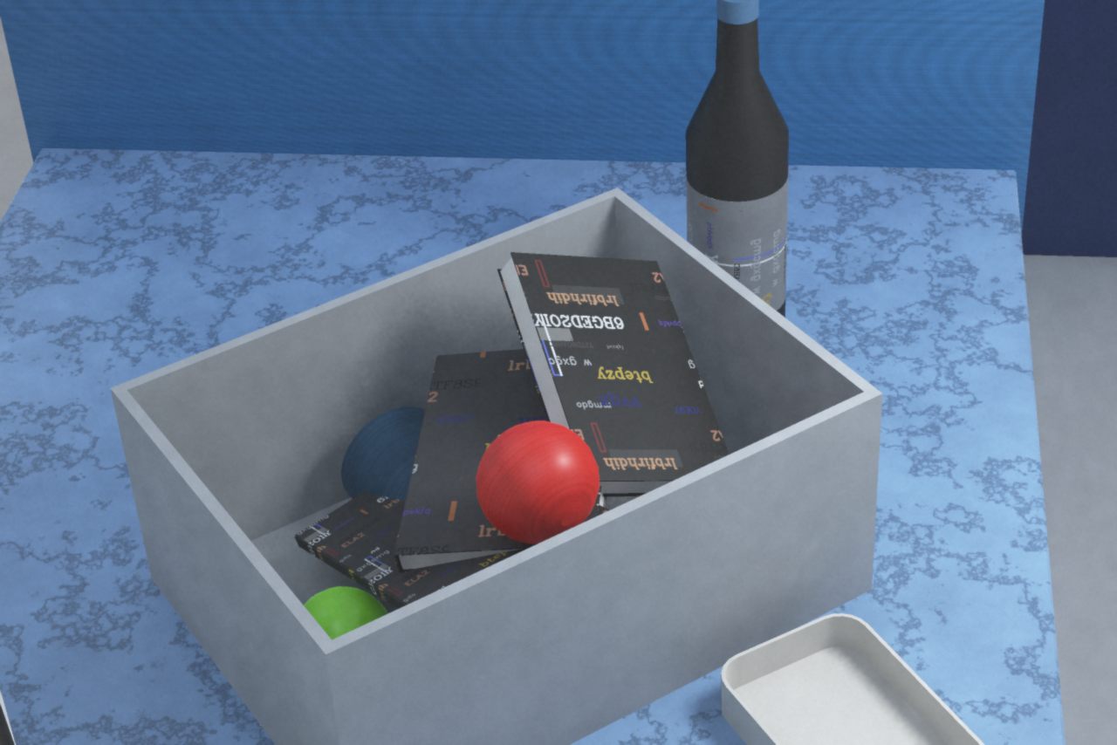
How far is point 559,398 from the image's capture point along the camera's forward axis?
55.93 inches

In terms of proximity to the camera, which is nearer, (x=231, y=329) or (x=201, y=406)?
(x=201, y=406)

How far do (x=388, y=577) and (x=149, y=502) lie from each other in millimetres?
176

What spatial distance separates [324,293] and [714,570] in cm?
54.1

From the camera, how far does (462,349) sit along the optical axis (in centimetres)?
158.3

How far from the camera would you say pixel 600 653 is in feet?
4.491

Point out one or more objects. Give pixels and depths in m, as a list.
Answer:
- bottle (739,163): 1.592 m

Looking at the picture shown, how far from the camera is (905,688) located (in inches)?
55.34

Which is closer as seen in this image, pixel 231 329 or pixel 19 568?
pixel 19 568

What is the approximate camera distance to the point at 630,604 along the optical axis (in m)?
1.361

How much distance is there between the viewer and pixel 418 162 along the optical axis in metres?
1.959

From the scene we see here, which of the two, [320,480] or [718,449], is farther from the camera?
[320,480]

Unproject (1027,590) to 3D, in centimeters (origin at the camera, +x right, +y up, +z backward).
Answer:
(31.8, -14.8, -149.0)

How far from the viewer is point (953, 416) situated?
5.384 ft

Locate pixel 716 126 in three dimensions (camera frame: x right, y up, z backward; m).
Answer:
(0.114, 0.178, -1.590)

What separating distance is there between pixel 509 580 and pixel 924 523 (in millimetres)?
388

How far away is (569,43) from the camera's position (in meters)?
1.878

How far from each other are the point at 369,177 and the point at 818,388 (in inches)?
24.78
